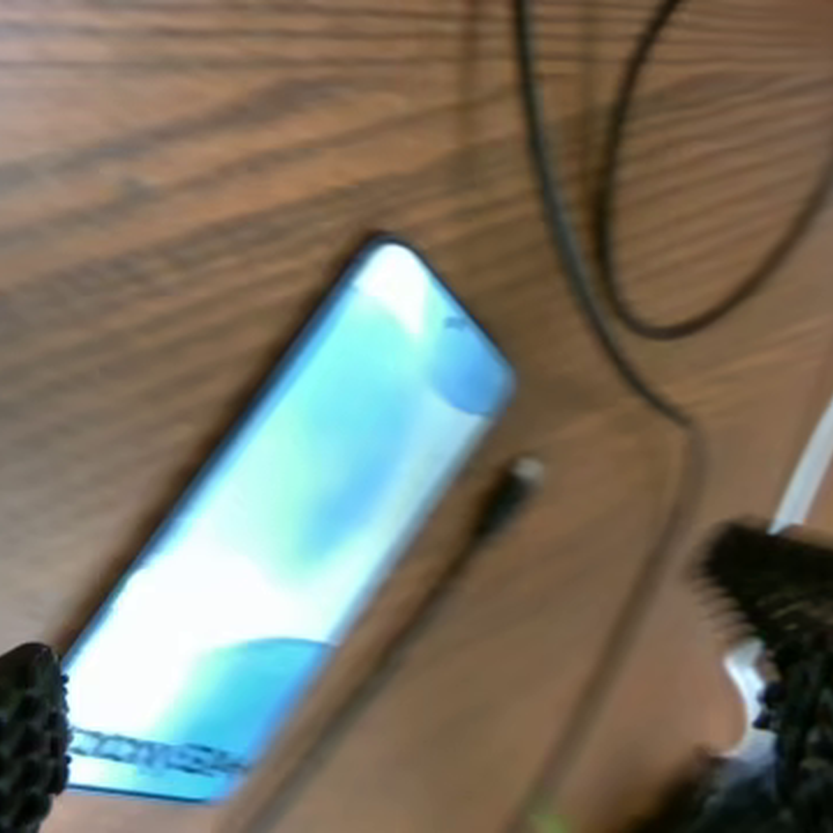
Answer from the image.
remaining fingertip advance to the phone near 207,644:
3.1 in
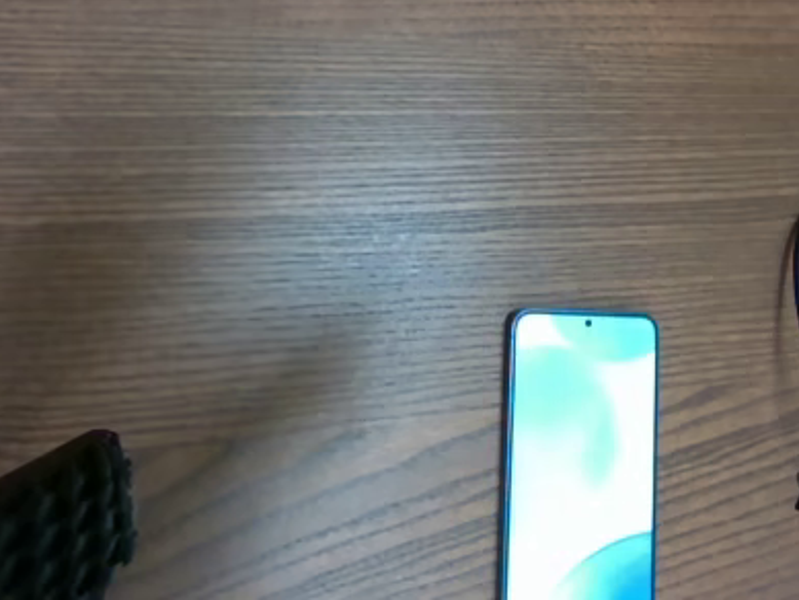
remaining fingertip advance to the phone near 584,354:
7.1 in
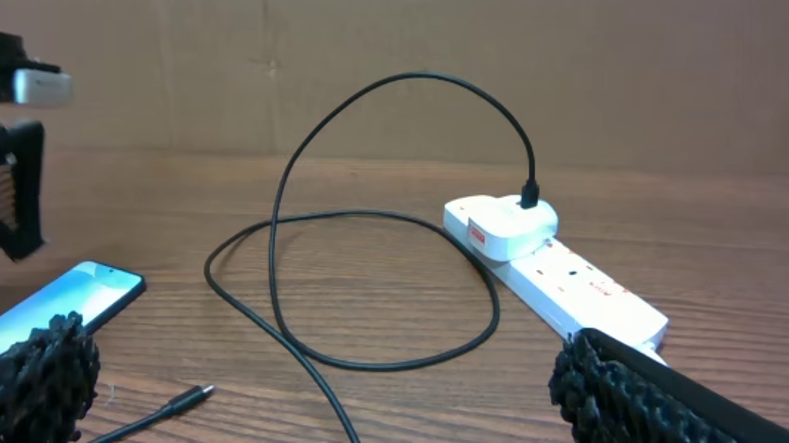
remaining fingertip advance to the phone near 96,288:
9.6 in
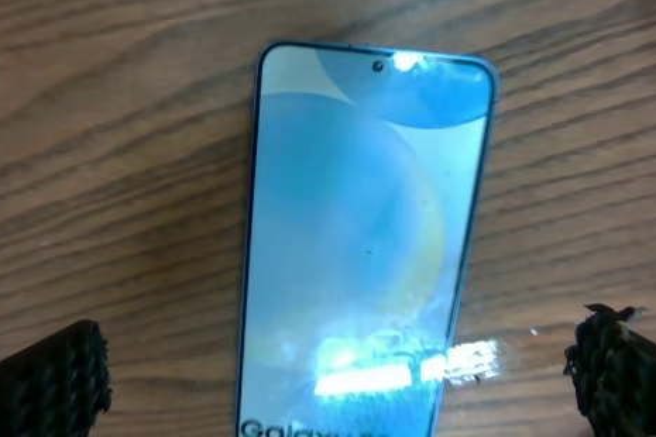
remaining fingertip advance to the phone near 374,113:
2.7 in
